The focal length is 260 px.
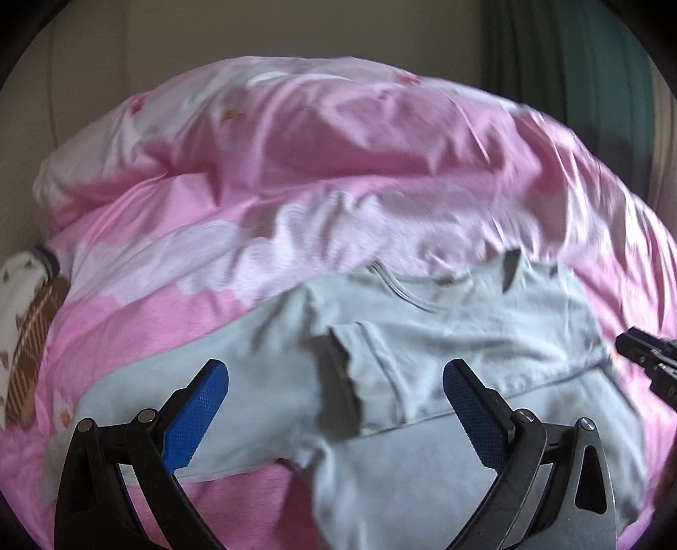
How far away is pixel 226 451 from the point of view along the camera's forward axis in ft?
0.42

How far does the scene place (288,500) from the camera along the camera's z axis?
0.11 m

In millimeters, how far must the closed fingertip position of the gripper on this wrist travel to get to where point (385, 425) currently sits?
56

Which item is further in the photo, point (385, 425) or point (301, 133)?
point (301, 133)

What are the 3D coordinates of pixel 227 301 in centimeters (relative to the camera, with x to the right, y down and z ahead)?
(-9.8, 1.3, 22.1)

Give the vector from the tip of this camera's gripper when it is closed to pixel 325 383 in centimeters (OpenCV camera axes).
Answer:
(-0.6, 2.6, 2.7)

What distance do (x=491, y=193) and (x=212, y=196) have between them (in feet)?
1.32

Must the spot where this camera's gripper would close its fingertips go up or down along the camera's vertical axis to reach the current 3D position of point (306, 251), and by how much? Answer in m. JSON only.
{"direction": "up", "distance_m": 0.073}

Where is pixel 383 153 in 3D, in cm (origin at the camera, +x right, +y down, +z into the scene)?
(6.5, -17.7, 30.8)

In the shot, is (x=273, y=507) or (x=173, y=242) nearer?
(x=273, y=507)

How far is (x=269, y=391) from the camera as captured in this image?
0.16m

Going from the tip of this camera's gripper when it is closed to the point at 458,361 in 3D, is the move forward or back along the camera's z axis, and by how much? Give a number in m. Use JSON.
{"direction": "back", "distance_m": 0.030}

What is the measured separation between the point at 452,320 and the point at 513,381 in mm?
72

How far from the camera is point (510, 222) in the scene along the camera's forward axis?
287 mm

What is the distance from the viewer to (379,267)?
0.23 m

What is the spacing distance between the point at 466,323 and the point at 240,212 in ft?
1.00

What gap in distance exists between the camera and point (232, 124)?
31.1cm

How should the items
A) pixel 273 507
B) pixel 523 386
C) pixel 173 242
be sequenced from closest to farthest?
pixel 273 507
pixel 523 386
pixel 173 242

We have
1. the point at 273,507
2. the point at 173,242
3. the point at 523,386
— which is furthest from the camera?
the point at 173,242

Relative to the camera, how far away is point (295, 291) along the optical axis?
0.21 metres

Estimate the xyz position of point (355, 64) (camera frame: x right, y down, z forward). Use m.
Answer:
(0.041, -0.446, 0.376)

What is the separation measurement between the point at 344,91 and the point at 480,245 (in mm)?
293

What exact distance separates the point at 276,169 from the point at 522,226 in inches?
14.14

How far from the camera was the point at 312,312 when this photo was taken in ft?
0.63

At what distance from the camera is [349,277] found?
8.94 inches

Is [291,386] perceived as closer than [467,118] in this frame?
Yes

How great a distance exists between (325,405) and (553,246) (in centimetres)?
35.7
